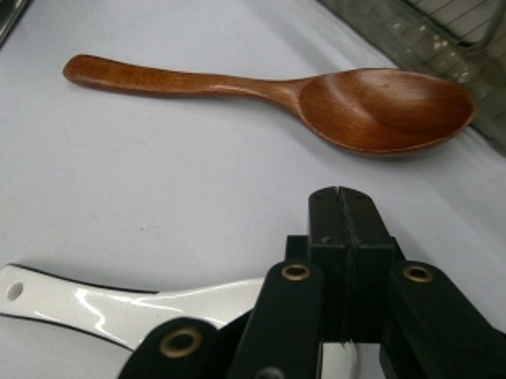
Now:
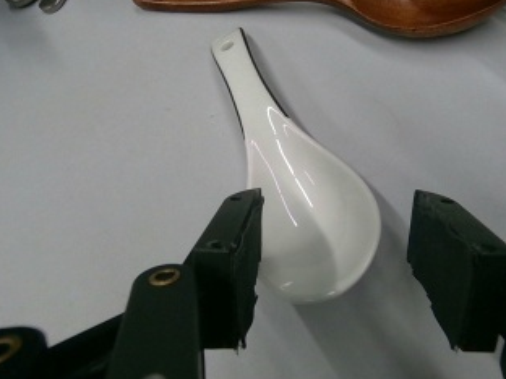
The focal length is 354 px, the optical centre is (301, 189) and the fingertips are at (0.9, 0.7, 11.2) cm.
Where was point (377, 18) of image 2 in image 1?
[325, 131]
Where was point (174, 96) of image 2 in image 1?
[102, 200]
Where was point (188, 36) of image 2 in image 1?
[124, 124]
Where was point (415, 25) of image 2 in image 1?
[365, 146]
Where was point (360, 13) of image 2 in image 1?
[309, 124]
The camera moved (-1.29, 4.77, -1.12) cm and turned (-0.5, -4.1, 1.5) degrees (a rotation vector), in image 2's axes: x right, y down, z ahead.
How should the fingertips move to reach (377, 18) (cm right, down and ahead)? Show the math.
Match in image 1: (325, 131)
Lens distortion: small
Corrected for the turn = (325, 131) rotated by (0.5, 4.1, -1.5) degrees = (349, 126)
Parallax in y = 126 - 18 = 108 px
Pixels from centre = 126 - 189 = -63 px
Depth = (focal length · move down - pixels from centre · move ahead) / parallax = (354 · 4.77 - (-63) · (-1.12)) / 108 = (1688.58 - 70.56) / 108 = 1618.02 / 108 = 15.0 cm
Right of the camera = (x - centre x) · depth / focal length = (377 - 301) · 15.0 / 354 = 3.2 cm
Down from the camera = (y - centre y) · depth / focal length = (18 - 189) · 15.0 / 354 = -7.2 cm
Offset = (right, down, depth) - fingertips = (3.2, -7.2, 15.0) - (0.9, 0.7, 11.2) = (2.3, -7.9, 3.8) cm
Between the fingers? no
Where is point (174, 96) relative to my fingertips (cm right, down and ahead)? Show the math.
Match in image 1: (102, 200)
Lens distortion: small
Corrected for the turn = (102, 200) rotated by (0.5, 4.1, -1.5) degrees = (134, 201)
Parallax in y = 201 - 96 = 105 px
Pixels from centre = 201 - 189 = 12 px
Depth = (focal length · move down - pixels from centre · move ahead) / parallax = (354 · 4.77 - 12 · (-1.12)) / 105 = (1688.58 - (-13.44)) / 105 = 1702.02 / 105 = 16.2 cm
Right of the camera = (x - centre x) · depth / focal length = (174 - 301) · 16.2 / 354 = -5.8 cm
Down from the camera = (y - centre y) · depth / focal length = (96 - 189) · 16.2 / 354 = -4.3 cm
Offset = (right, down, depth) - fingertips = (-5.8, -4.3, 16.2) - (0.9, 0.7, 11.2) = (-6.7, -5.0, 5.0) cm
Between the fingers? no
